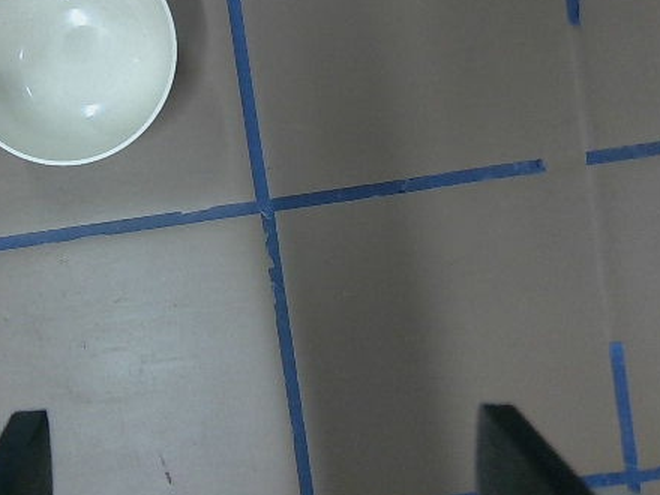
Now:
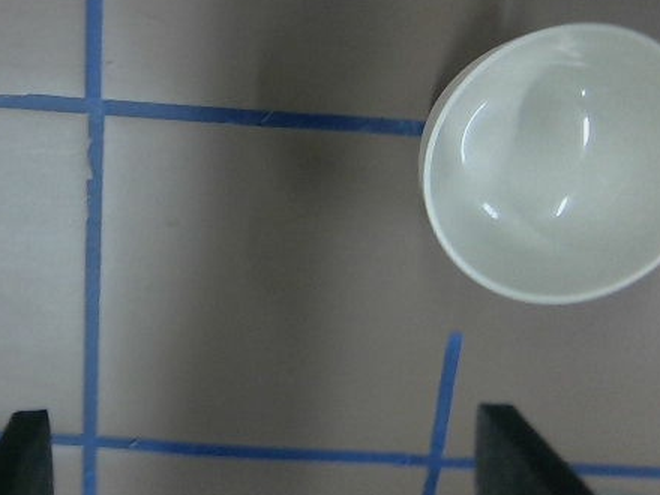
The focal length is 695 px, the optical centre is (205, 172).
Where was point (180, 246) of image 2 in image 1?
[357, 309]
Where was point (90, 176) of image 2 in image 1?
[271, 265]
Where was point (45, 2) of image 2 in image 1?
[213, 134]
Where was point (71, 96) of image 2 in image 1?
[245, 202]
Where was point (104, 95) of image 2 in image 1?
[270, 195]
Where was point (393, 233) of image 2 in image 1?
[535, 260]
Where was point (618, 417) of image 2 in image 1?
out of view
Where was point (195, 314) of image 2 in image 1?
[383, 368]
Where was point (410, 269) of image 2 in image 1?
[558, 288]
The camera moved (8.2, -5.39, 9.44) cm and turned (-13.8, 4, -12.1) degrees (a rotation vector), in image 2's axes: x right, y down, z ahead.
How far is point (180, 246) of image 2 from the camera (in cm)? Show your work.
In image 1: (357, 309)
Lens distortion: small
Corrected for the turn = (357, 309) rotated by (13.8, -4, 12.1) degrees = (291, 163)
Disparity in x = 291 - 180 = 111 px
Pixels from centre = 291 - 205 = 86 px
Depth = (focal length · move right - pixels from centre · move ahead) / disparity = (695 · 8.2 - 86 · 9.44) / 111 = (5699 - 811.84) / 111 = 4887.16 / 111 = 44.0 cm
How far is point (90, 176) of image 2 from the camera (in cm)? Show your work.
In image 1: (271, 265)
Lens distortion: small
Corrected for the turn = (271, 265) rotated by (13.8, -4, 12.1) degrees = (219, 104)
Disparity in x = 219 - 90 = 129 px
Pixels from centre = 219 - 205 = 14 px
Depth = (focal length · move right - pixels from centre · move ahead) / disparity = (695 · 8.2 - 14 · 9.44) / 129 = (5699 - 132.16) / 129 = 5566.84 / 129 = 43.2 cm
